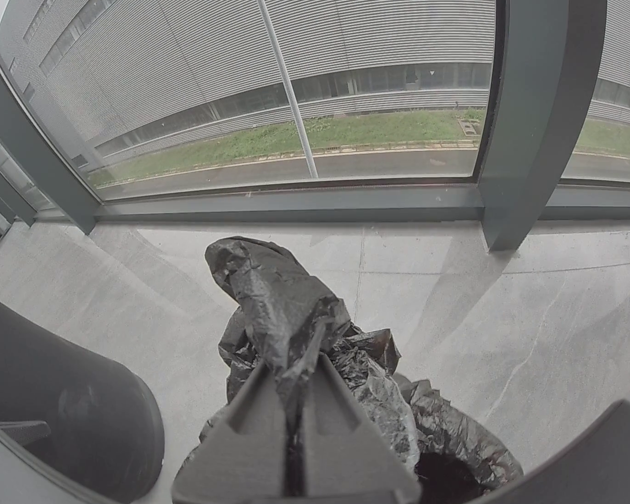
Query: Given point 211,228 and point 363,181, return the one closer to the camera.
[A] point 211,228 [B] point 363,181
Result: [B]
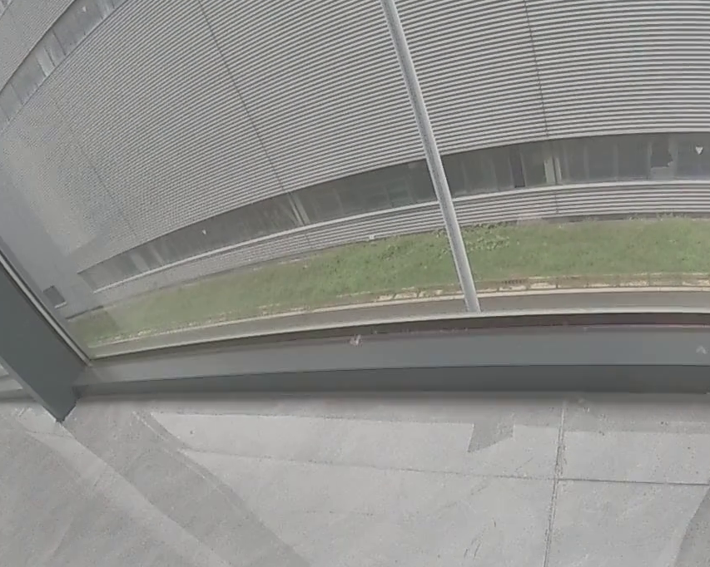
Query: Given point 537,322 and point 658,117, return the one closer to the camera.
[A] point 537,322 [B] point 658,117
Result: [B]
